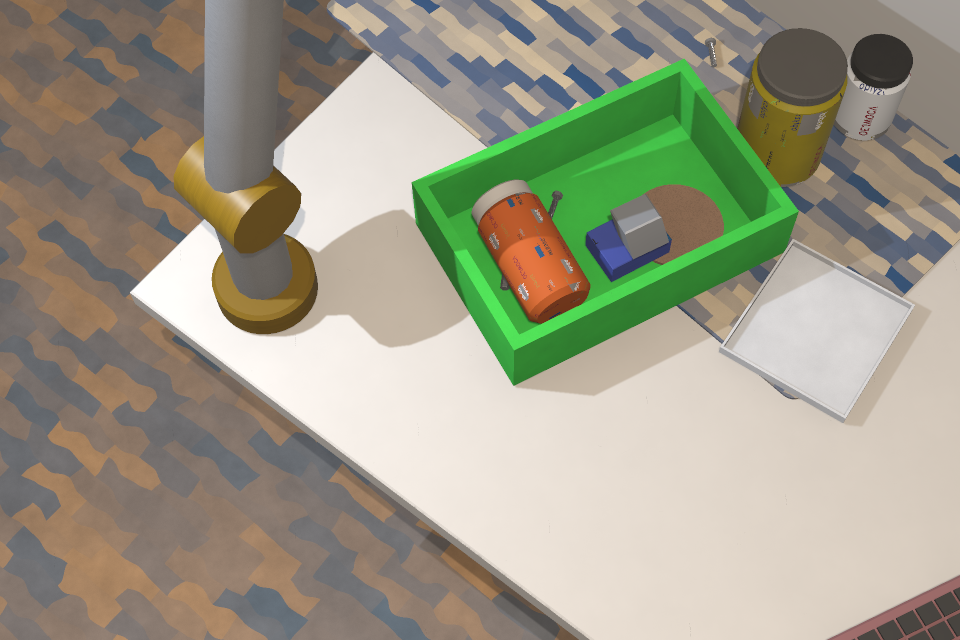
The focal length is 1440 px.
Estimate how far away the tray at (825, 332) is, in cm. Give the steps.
Physical size ~ 13.0 cm
Edges: (756, 293), (878, 363)
Size in the image = sqrt((878 - 756)**2 + (363 - 293)**2) = 141 px
Distance = focal length * physical size / size in the image = 1440 * 13.0 / 141 = 132.8 cm
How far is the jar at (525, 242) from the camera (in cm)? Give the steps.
Physical size ~ 13.5 cm
Edges: (493, 187), (565, 311)
Size in the image = sqrt((565 - 493)**2 + (311 - 187)**2) = 143 px
Distance = focal length * physical size / size in the image = 1440 * 13.5 / 143 = 135.9 cm
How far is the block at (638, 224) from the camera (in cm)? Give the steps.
Physical size ~ 4.9 cm
Edges: (628, 202), (651, 250)
Size in the image = sqrt((651 - 628)**2 + (250 - 202)**2) = 53 px
Distance = focal length * physical size / size in the image = 1440 * 4.9 / 53 = 133.1 cm
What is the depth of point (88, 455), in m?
2.308
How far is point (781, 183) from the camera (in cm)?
142.1
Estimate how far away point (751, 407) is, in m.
1.328
